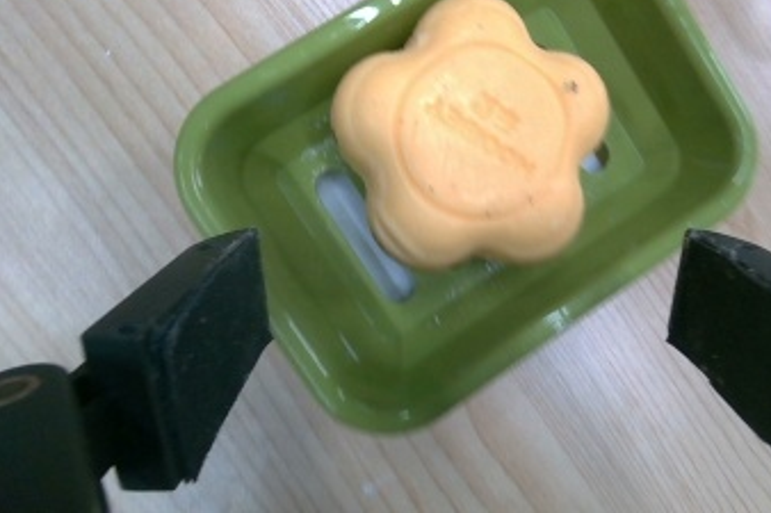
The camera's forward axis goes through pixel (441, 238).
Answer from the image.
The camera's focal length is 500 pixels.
Q1. Compute the position of the orange flower-shaped soap relative to the camera in metres. Axis convention: x right, y forward, z up.
A1. (0.007, 0.105, 0.020)

